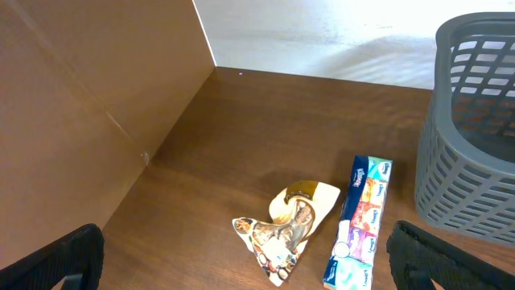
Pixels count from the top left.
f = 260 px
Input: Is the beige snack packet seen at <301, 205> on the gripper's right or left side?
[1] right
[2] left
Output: 1
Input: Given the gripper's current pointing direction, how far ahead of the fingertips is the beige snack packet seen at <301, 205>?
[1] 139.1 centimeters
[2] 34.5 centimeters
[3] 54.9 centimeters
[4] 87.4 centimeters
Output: 2
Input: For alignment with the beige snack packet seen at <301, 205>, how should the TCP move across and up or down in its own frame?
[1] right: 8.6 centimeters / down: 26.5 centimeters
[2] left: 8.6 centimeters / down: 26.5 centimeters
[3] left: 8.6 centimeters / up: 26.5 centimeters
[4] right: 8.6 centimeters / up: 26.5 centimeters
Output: 1
